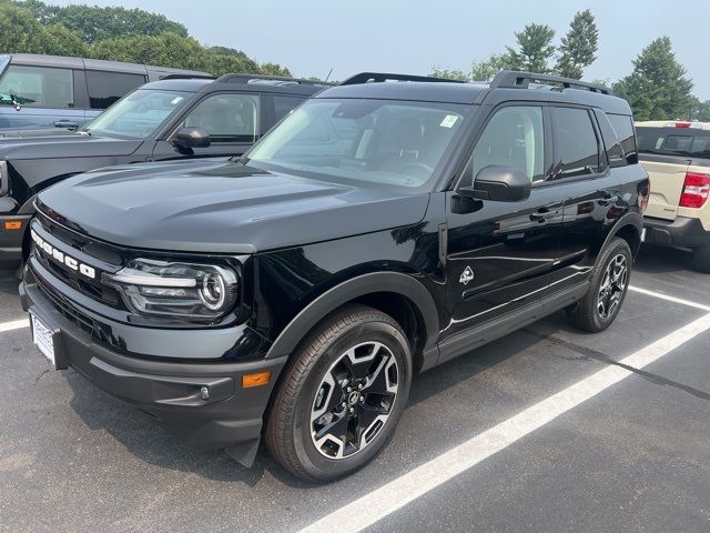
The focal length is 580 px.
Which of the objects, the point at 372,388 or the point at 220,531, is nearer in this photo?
the point at 220,531

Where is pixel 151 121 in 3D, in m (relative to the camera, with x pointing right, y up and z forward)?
(-1.97, 1.40, 5.63)

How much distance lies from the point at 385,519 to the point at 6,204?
12.2 feet

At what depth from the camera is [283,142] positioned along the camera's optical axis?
3.78m

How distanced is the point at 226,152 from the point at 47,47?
102 feet

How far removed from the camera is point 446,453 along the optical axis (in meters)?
3.04

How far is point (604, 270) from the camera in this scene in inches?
180

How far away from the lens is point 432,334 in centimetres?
302

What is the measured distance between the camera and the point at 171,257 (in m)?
2.20

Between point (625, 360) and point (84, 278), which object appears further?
point (625, 360)

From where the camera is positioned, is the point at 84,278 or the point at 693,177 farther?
the point at 693,177

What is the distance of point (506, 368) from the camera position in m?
4.12

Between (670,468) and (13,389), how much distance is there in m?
3.65

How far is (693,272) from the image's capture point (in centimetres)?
736

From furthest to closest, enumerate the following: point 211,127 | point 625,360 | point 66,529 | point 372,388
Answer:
point 211,127, point 625,360, point 372,388, point 66,529

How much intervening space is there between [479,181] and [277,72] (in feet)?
120

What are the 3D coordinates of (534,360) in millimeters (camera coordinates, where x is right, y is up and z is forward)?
(1320, -691, 4293)

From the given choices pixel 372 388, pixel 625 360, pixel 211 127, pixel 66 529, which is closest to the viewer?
pixel 66 529

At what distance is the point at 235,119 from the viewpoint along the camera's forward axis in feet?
19.6

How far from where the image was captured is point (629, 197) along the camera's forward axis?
4691 mm

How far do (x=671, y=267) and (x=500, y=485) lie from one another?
597 centimetres

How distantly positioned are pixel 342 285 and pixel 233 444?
0.78m

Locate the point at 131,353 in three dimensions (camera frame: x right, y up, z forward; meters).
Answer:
(-0.84, -0.33, 2.20)
